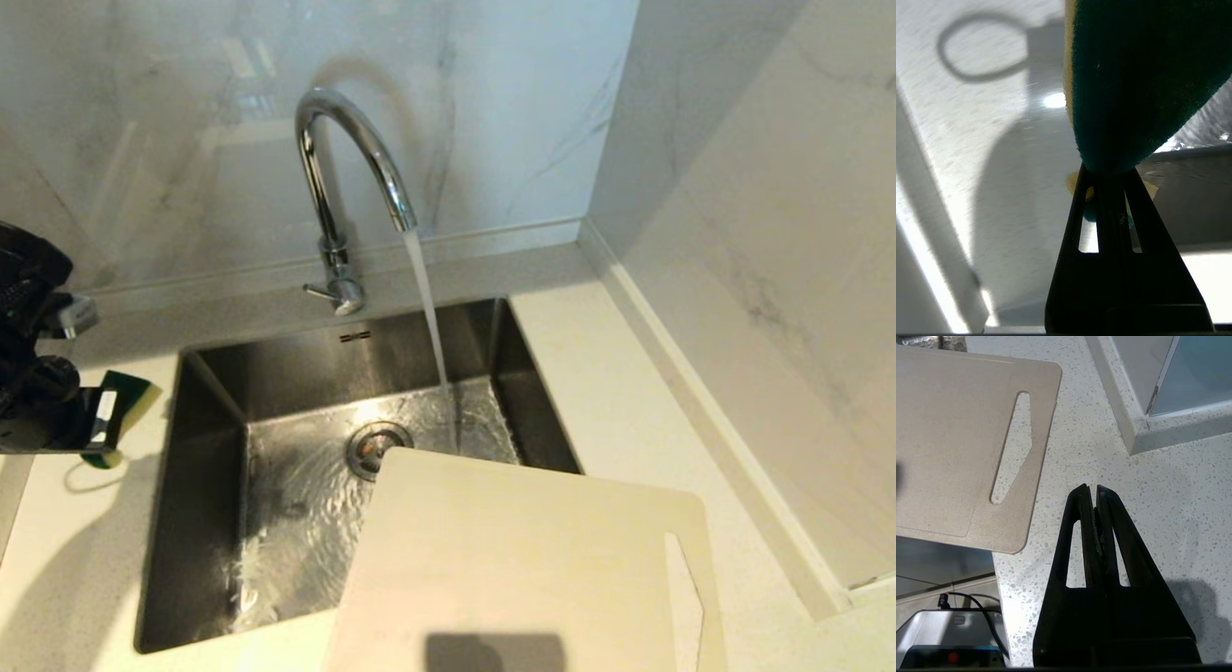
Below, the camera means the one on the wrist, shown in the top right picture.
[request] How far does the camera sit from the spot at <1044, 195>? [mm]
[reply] 283 mm
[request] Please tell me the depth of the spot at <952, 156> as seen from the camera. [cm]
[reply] 27.6 cm
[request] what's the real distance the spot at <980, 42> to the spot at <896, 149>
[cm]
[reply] 10.6 cm
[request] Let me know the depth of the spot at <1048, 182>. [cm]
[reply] 27.6 cm
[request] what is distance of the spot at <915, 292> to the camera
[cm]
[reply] 28.1 cm
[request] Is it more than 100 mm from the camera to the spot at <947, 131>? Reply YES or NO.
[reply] YES
